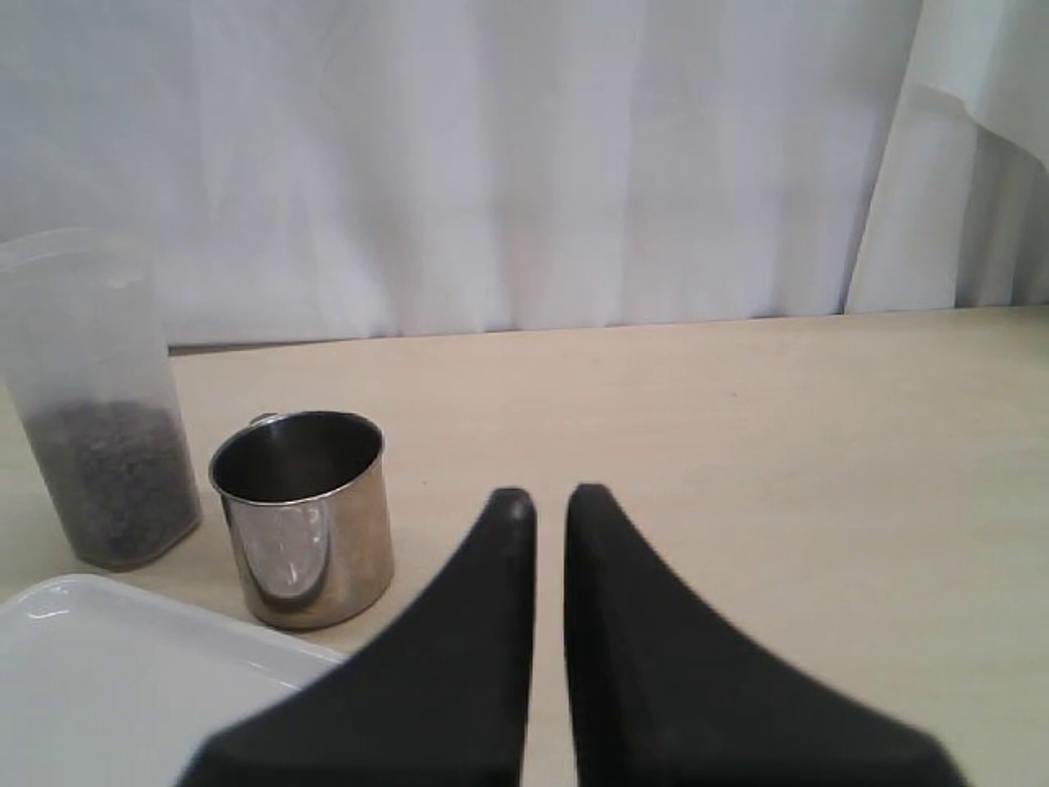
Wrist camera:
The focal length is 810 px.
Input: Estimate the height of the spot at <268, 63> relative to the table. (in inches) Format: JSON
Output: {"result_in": 9.1}
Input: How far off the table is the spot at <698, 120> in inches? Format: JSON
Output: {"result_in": 7.1}
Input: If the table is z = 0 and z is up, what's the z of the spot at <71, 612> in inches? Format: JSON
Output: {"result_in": 0.0}
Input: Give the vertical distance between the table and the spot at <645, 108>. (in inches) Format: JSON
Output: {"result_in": 7.5}
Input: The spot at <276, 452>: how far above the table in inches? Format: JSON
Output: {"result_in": 2.6}
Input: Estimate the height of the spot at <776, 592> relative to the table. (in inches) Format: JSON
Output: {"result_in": 0.0}
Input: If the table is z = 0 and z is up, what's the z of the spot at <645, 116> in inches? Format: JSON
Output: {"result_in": 7.3}
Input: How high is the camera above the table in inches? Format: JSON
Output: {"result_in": 11.6}
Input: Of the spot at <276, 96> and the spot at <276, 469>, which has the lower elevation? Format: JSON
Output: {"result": "spot at <276, 469>"}
